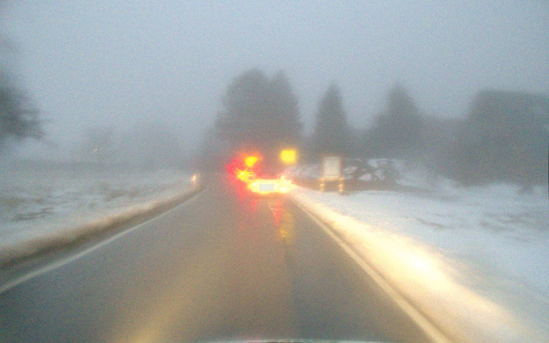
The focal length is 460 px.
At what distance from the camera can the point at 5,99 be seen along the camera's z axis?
16.1m

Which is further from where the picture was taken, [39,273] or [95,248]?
[95,248]

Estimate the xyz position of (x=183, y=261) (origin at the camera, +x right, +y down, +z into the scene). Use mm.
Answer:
(-1613, 1489, 7772)

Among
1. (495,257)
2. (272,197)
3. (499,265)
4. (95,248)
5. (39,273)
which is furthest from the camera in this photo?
(272,197)

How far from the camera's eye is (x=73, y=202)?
65.0 feet

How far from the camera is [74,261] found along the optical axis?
7842 mm

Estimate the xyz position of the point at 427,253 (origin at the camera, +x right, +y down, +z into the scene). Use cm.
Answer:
(241, 131, 751)

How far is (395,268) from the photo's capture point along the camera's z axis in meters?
7.21

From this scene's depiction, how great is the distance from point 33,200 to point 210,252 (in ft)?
43.8

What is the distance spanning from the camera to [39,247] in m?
8.73

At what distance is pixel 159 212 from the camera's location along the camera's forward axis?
16.7 metres

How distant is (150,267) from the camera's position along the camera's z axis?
23.7ft

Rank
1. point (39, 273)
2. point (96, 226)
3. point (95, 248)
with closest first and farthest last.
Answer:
point (39, 273) → point (95, 248) → point (96, 226)

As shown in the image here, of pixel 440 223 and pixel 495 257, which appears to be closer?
pixel 495 257

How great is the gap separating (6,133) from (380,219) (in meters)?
14.2

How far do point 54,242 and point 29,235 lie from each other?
1.55 ft

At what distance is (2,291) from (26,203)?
45.7 ft

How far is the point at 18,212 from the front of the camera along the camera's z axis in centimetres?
1567

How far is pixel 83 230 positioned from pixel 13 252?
2.97 meters

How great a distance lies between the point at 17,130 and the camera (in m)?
16.6

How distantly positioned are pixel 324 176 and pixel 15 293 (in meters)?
23.4

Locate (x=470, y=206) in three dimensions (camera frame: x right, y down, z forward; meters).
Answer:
(8.84, 1.68, 21.31)

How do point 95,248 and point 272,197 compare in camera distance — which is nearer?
point 95,248
